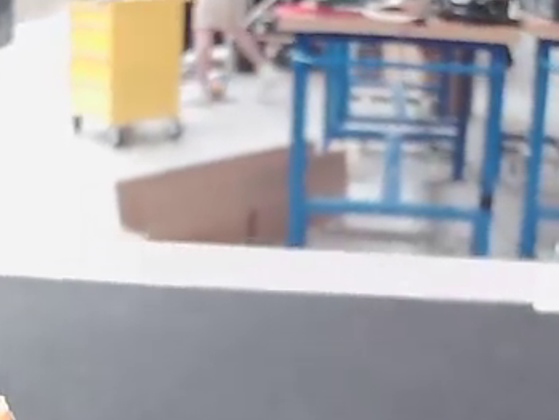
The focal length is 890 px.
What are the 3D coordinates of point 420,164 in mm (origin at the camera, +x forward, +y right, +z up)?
(4721, 755, 250)

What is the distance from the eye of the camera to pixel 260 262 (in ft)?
3.591

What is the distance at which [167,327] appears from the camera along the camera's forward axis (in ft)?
2.939

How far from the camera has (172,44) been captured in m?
5.449

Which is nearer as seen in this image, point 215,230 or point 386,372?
point 386,372

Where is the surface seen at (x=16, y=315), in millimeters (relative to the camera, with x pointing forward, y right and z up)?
(922, -289, -110)

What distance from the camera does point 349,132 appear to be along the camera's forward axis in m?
4.372

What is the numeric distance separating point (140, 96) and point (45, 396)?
4.810 m

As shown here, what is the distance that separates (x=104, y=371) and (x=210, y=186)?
2730 millimetres

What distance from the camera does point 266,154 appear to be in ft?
11.789

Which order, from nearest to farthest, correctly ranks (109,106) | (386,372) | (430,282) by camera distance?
1. (386,372)
2. (430,282)
3. (109,106)

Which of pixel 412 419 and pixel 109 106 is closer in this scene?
pixel 412 419

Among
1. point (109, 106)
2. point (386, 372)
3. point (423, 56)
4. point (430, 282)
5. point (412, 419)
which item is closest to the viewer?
point (412, 419)

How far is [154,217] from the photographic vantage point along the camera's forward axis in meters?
3.422

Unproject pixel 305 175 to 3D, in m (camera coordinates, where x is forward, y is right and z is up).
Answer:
(3.445, 0.099, 0.134)

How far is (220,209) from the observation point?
3.549 meters

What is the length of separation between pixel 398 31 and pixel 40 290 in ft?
7.150

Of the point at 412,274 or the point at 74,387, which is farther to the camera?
the point at 412,274

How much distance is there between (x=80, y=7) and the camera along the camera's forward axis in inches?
213.98

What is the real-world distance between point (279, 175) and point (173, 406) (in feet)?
9.618

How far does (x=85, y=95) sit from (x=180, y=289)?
476.2cm

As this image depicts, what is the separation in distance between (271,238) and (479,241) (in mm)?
877

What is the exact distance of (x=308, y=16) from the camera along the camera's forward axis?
302.2cm
